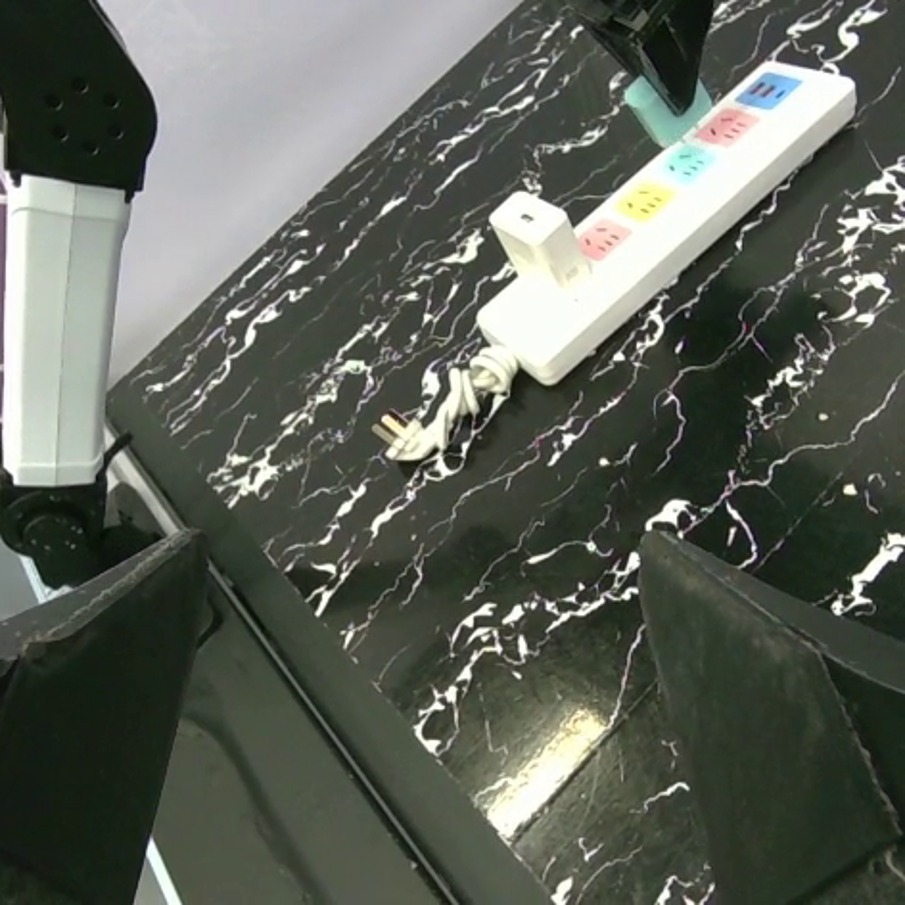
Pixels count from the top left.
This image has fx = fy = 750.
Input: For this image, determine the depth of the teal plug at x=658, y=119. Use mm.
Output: 495mm.
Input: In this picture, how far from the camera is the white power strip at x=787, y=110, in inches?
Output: 20.6in.
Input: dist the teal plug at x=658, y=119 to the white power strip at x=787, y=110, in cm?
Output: 10.4cm.
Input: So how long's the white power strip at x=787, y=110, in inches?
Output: 11.8in.
